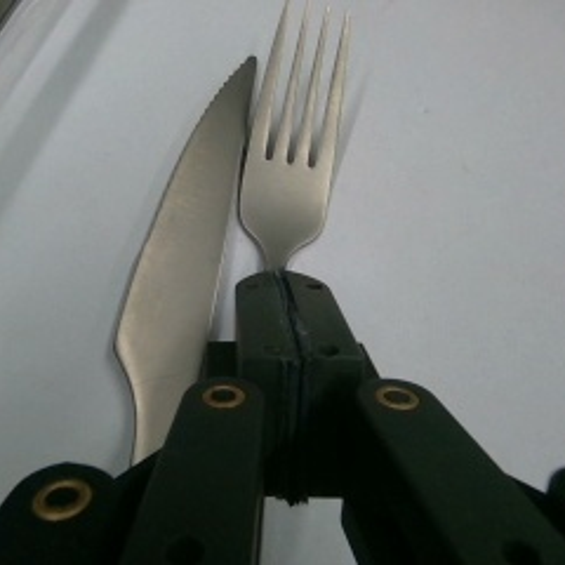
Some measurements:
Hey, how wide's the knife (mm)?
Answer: About 20 millimeters
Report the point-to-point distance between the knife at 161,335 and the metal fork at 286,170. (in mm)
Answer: About 56 millimeters
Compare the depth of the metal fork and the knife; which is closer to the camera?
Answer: The knife
